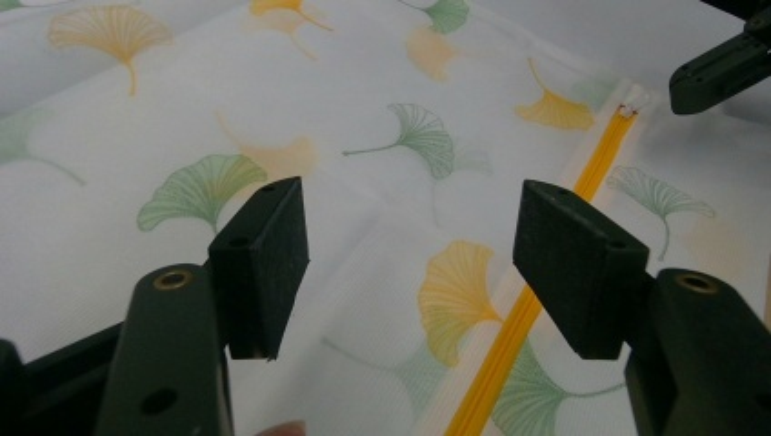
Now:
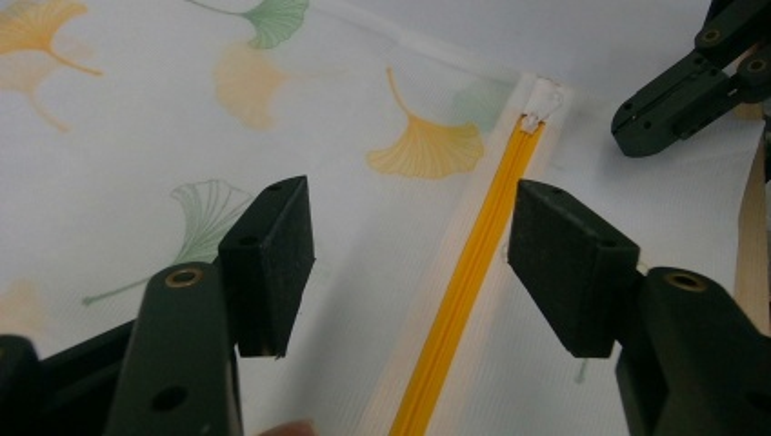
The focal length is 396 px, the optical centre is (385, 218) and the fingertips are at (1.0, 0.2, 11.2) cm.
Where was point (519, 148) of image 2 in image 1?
[617, 125]
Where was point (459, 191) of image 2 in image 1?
[577, 141]
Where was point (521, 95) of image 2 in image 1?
[621, 92]
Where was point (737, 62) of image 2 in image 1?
out of view
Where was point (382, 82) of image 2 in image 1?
[525, 66]
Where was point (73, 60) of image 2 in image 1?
[314, 19]
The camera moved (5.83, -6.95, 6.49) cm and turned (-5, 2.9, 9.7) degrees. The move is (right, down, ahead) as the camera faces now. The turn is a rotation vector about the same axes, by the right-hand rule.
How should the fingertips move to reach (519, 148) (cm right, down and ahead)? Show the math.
Match in image 1: (617, 125)
Lens distortion: small
With the camera's turn undone = (617, 125) rotated by (5, -2.9, -9.7) degrees = (575, 54)
Parallax in y = 54 - 148 = -94 px
Pixels from centre = 54 - 218 = -164 px
Depth = (focal length · move down - pixels from centre · move ahead) / parallax = (396 · (-6.95) - (-164) · 6.49) / (-94) = (-2752.2 - (-1064.36)) / (-94) = -1687.84 / (-94) = 18.0 cm
Right of the camera = (x - centre x) · depth / focal length = (519 - 385) · 18.0 / 396 = 6.1 cm
Down from the camera = (y - centre y) · depth / focal length = (148 - 218) · 18.0 / 396 = -3.2 cm
From the fingertips = (right, down, depth) - fingertips = (6.1, -3.2, 18.0) - (1.0, 0.2, 11.2) = (5.1, -3.4, 6.8) cm
Would the fingertips close on that exact spot? no
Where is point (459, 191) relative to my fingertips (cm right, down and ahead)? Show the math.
Match in image 1: (577, 141)
Lens distortion: small
With the camera's turn undone = (577, 141) rotated by (5, -2.9, -9.7) degrees = (539, 77)
Parallax in y = 77 - 191 = -114 px
Pixels from centre = 77 - 218 = -141 px
Depth = (focal length · move down - pixels from centre · move ahead) / parallax = (396 · (-6.95) - (-141) · 6.49) / (-114) = (-2752.2 - (-915.09)) / (-114) = -1837.11 / (-114) = 16.1 cm
Right of the camera = (x - centre x) · depth / focal length = (459 - 385) · 16.1 / 396 = 3.0 cm
Down from the camera = (y - centre y) · depth / focal length = (191 - 218) · 16.1 / 396 = -1.1 cm
From the fingertips = (right, down, depth) - fingertips = (3.0, -1.1, 16.1) - (1.0, 0.2, 11.2) = (2.0, -1.3, 4.9) cm
Would the fingertips close on that exact spot? no
